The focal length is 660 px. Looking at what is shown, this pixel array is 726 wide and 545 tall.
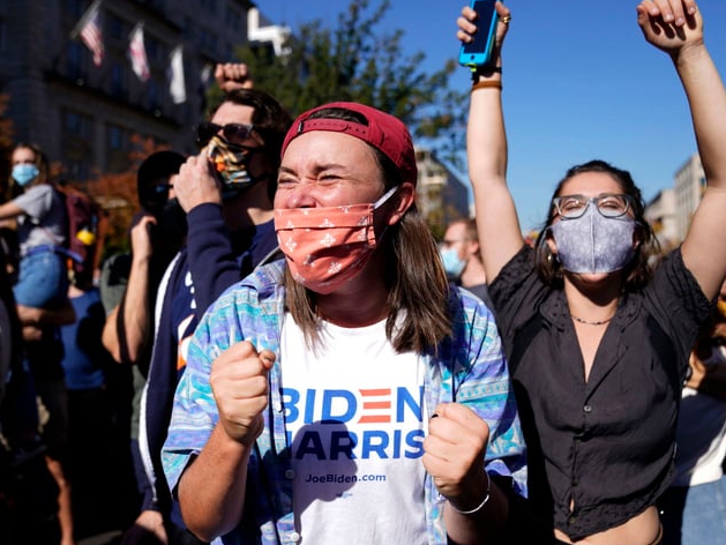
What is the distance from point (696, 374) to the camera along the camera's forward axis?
2945 mm

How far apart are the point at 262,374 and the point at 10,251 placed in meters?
4.85

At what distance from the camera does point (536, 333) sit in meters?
2.35

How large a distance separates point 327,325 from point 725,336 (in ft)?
7.33

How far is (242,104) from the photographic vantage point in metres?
2.58

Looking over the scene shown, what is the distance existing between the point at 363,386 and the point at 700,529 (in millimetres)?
1794

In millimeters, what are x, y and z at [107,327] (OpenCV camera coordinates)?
(-1221, 263, 3191)

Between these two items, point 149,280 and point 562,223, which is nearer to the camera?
point 562,223

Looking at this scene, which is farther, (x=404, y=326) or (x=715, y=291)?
(x=715, y=291)

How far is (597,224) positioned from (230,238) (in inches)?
52.6

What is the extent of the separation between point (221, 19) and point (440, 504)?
55.5 meters

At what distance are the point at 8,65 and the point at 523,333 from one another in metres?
37.0

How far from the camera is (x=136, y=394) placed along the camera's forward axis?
363 centimetres

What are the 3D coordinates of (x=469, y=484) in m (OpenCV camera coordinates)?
(0.23, 0.45, 1.41)

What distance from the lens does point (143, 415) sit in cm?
233

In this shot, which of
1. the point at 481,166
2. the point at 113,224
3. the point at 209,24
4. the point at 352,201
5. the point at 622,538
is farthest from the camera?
the point at 209,24

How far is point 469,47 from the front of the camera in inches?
98.4

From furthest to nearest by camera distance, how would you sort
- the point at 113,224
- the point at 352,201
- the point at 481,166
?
1. the point at 113,224
2. the point at 481,166
3. the point at 352,201

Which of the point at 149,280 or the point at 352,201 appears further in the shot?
the point at 149,280

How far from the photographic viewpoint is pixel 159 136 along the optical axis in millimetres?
45016

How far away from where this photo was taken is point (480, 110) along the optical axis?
2556 mm

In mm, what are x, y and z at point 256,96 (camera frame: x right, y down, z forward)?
(-415, -689, 2606)

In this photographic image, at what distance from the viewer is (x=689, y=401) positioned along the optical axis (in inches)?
115
